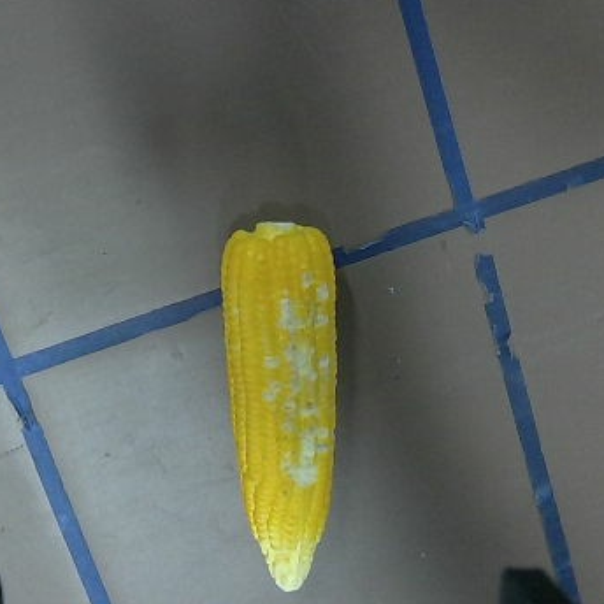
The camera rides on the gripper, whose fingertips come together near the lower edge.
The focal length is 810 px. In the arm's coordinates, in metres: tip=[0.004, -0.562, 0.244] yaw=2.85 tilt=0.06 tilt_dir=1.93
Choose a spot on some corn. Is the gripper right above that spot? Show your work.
Corn: at (276, 271)
Spot straight below the gripper: (191, 335)
Offset right in the picture ≈ 0.035 m
Offset up in the picture ≈ 0.037 m
Picture right, in the arm's axes = (cos(yaw), sin(yaw)) = (cos(2.85), sin(2.85)) = (-0.958, 0.287)
Picture up, in the arm's axes = (-sin(yaw), cos(yaw)) = (-0.287, -0.958)
Move = offset right * picture right + offset up * picture up = 0.035 * (-0.958, 0.287) + 0.037 * (-0.287, -0.958) = (-0.044, -0.025) m
New position = tip + move = (0.004, -0.562) + (-0.044, -0.025) = (-0.040, -0.587) m
Distance to move = sqrt((-0.044)^2 + (-0.025)^2) = 0.051 m
Lined up (within 0.02 m)? 0.051 >= 0.02, so no
